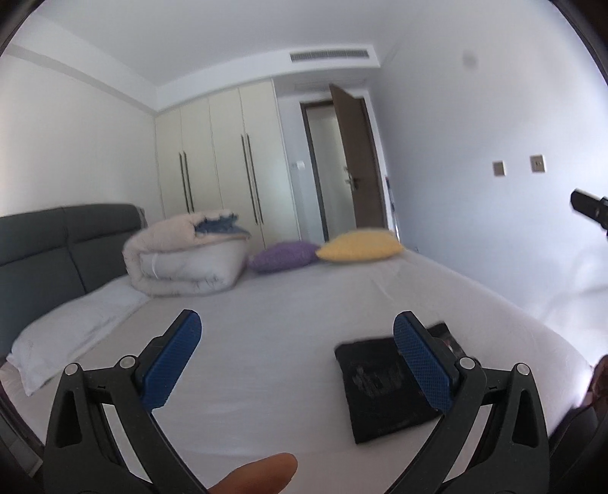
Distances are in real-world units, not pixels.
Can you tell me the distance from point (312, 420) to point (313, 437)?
0.05 metres

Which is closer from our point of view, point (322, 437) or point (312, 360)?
point (322, 437)

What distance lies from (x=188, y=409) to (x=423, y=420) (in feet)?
1.70

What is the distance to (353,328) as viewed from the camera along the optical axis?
28.41 inches

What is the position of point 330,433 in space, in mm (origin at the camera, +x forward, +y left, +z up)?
(343, -58, -354)

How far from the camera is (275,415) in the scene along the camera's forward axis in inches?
16.12

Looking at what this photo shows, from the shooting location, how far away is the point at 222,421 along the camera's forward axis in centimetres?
39.4

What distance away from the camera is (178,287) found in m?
1.26

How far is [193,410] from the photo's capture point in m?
0.42

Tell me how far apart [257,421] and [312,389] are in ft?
0.50

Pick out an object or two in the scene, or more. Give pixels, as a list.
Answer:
- door [357,160]
- white bed sheet [289,315]
- purple cushion [281,257]
- black pants [384,391]
- grey headboard [57,243]
- yellow cushion [361,247]

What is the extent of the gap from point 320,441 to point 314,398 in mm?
127

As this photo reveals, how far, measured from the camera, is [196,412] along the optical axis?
41.6cm

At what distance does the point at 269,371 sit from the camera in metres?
0.57

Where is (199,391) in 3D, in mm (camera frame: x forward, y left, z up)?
(493, 262, -378)

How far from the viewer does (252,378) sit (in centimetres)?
54.8
